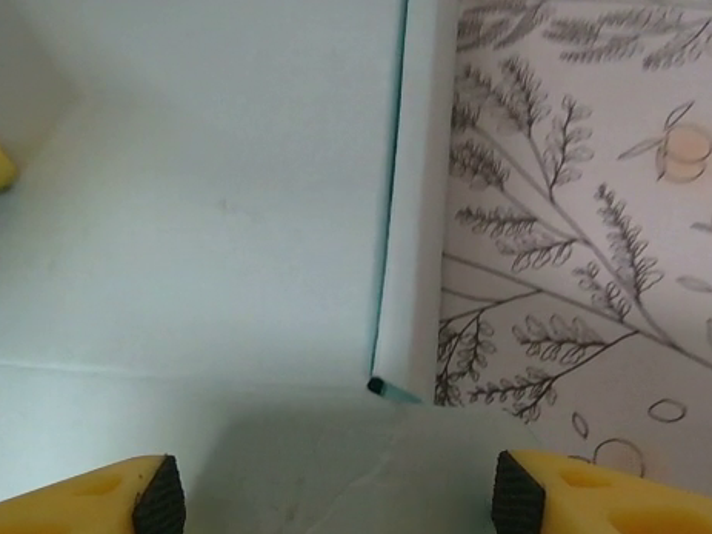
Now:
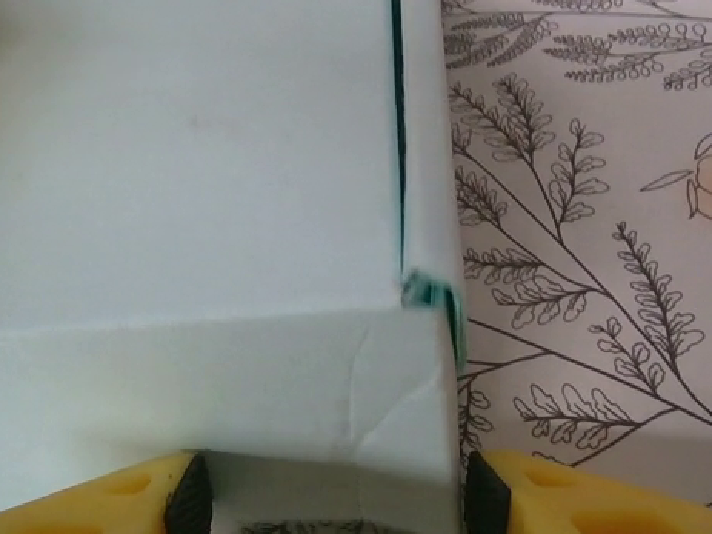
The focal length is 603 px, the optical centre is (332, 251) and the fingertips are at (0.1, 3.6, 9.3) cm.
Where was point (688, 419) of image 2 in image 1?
[646, 340]
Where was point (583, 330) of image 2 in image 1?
[568, 272]
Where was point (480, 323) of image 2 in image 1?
[487, 269]
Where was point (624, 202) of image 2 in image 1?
[605, 167]
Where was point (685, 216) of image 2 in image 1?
[654, 178]
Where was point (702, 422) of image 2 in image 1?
[656, 342]
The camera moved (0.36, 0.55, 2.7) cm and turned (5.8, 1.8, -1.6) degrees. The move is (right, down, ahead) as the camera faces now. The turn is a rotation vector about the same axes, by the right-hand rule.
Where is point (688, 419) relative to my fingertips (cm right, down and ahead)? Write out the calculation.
Same point in image 1: (646, 340)
Lens distortion: small
Corrected for the turn = (646, 340) rotated by (-5.8, -1.8, 1.6) degrees = (625, 410)
Disparity in x = 625 − 688 = -63 px
Pixels from centre = 625 − 332 = 293 px
Depth = (focal length × move right − pixels from centre × move ahead) / disparity = (603 × 0.36 − 293 × 2.7) / (-63) = (217.08 − 791.1) / (-63) = -574.02 / (-63) = 9.1 cm
Right of the camera = (x − centre x) × depth / focal length = (688 − 332) × 9.1 / 603 = 5.4 cm
Down from the camera = (y − centre y) × depth / focal length = (419 − 251) × 9.1 / 603 = 2.5 cm
From the fingertips = (right, down, depth) − fingertips = (5.4, 2.5, 9.1) − (0.1, 3.6, 9.3) = (5.3, -1.1, -0.2) cm
Is that point where the fingertips would close? no
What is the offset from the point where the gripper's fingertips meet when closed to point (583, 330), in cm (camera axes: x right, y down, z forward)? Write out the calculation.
Same point in image 1: (568, 272)
Lens distortion: small
Corrected for the turn = (568, 272) rotated by (-5.8, -1.8, 1.6) degrees = (547, 339)
Disparity in x = 547 − 583 = -36 px
Pixels from centre = 547 − 332 = 215 px
Depth = (focal length × move right − pixels from centre × move ahead) / disparity = (603 × 0.36 − 215 × 2.7) / (-36) = (217.08 − 580.5) / (-36) = -363.42 / (-36) = 10.1 cm
Right of the camera = (x − centre x) × depth / focal length = (583 − 332) × 10.1 / 603 = 4.2 cm
Down from the camera = (y − centre y) × depth / focal length = (330 − 251) × 10.1 / 603 = 1.3 cm
From the fingertips = (right, down, depth) − fingertips = (4.2, 1.3, 10.1) − (0.1, 3.6, 9.3) = (4.1, -2.3, 0.8) cm
Is that point where the fingertips would close? no
